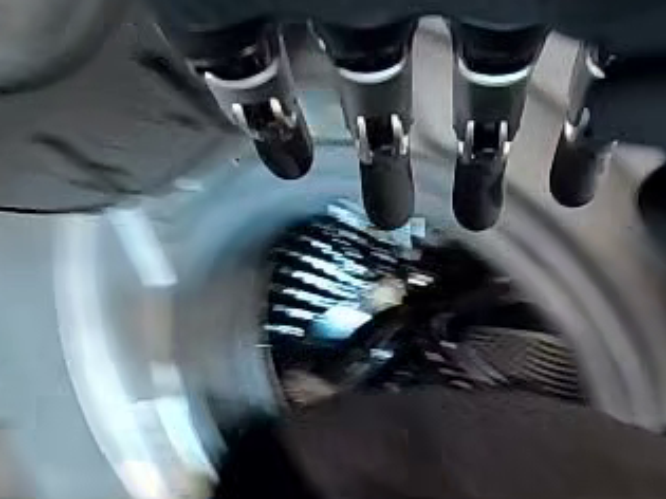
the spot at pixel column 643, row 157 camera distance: 10.8 inches
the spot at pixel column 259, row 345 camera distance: 18.6 inches
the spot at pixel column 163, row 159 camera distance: 14.7 inches
